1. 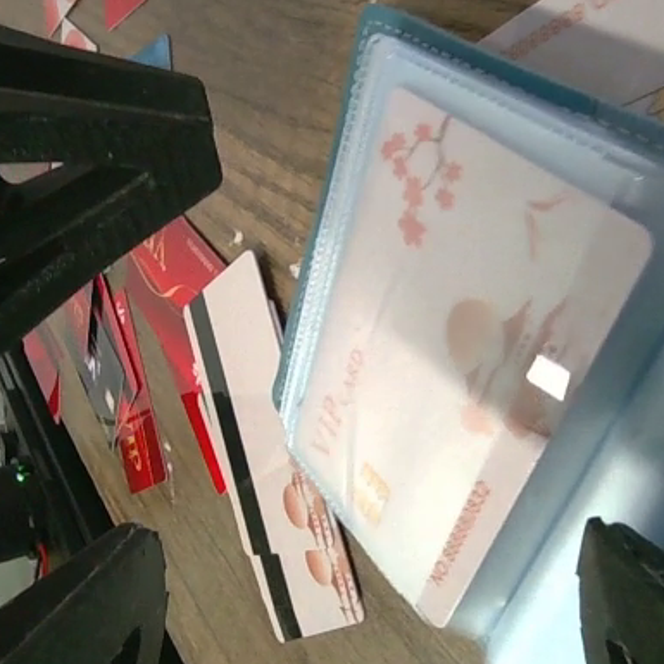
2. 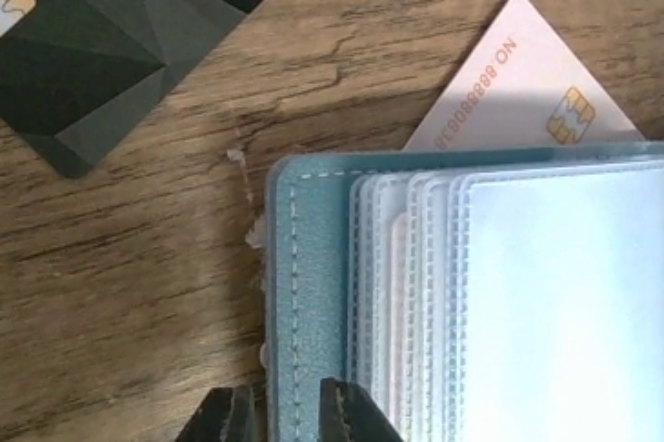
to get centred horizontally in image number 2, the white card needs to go left.
